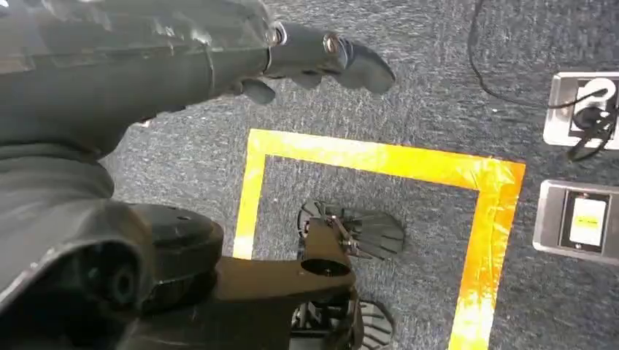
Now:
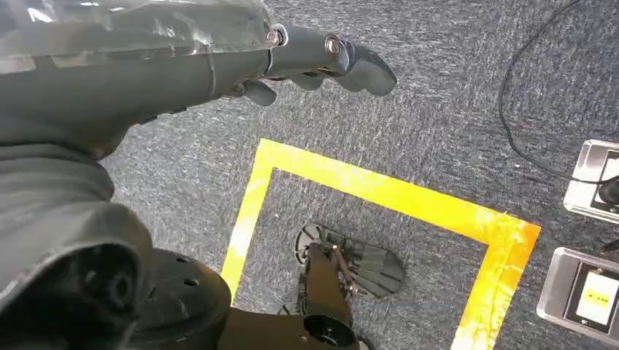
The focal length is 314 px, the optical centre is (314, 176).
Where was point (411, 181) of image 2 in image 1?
[397, 143]
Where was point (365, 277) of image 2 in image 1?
[367, 242]
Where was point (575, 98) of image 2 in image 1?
[539, 36]
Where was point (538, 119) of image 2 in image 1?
[508, 63]
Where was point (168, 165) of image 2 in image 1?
[166, 172]
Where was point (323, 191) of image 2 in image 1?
[316, 168]
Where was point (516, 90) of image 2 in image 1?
[483, 39]
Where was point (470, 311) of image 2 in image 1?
[471, 257]
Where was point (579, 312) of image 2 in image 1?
[572, 238]
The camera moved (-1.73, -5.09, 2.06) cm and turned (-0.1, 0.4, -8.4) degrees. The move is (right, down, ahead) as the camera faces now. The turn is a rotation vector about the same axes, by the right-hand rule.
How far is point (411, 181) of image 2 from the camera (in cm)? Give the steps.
Match in image 1: (397, 143)
Lens distortion: small
With the camera's turn undone = (397, 143) rotated by (0.1, -0.4, 8.4) degrees = (399, 155)
Disparity in y = 155 − 181 = -26 px
Pixels from centre = 155 − 176 = -21 px
Depth = (focal length × move down − pixels from centre × move ahead) ÷ disparity = (314 × (-5.09) − (-21) × 2.06) ÷ (-26) = (-1598.26 − (-43.26)) ÷ (-26) = -1555 ÷ (-26) = 59.8 cm
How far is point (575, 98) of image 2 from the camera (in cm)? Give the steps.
Match in image 1: (539, 36)
Lens distortion: small
With the camera's turn undone = (539, 36) rotated by (0.1, -0.4, 8.4) degrees = (554, 70)
Disparity in y = 70 − 98 = -28 px
Pixels from centre = 70 − 176 = -106 px
Depth = (focal length × move down − pixels from centre × move ahead) ÷ disparity = (314 × (-5.09) − (-106) × 2.06) ÷ (-28) = (-1598.26 − (-218.36)) ÷ (-28) = -1379.9 ÷ (-28) = 49.3 cm
